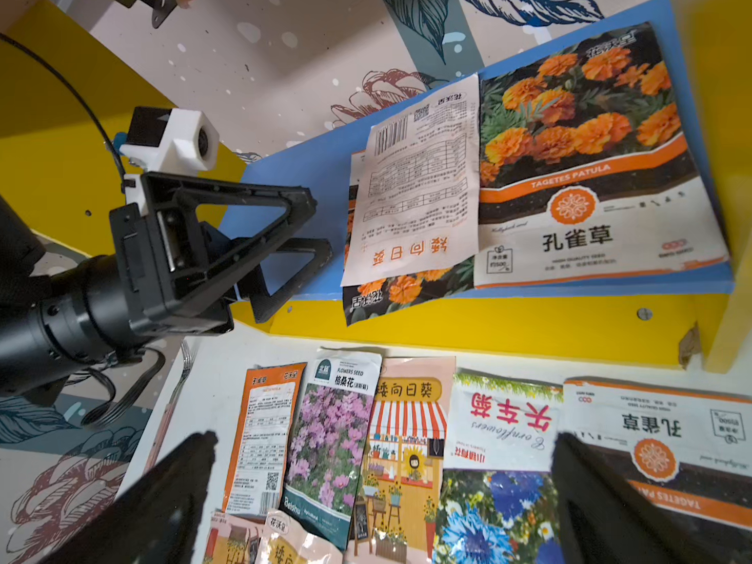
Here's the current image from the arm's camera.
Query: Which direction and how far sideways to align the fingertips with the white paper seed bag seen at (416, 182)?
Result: Right: 1.1 in.
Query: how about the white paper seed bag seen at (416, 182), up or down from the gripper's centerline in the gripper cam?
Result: Up.
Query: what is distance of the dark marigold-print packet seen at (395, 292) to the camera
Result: 9.6 in.
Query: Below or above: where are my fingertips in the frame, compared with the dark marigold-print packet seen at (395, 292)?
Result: Below.
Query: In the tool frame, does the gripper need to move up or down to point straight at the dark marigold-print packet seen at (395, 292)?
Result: Down.
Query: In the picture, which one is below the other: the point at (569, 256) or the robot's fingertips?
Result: The robot's fingertips.
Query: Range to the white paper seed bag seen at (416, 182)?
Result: 10.9 in.
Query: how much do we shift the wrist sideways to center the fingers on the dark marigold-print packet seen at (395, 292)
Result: Right: 0.4 in.
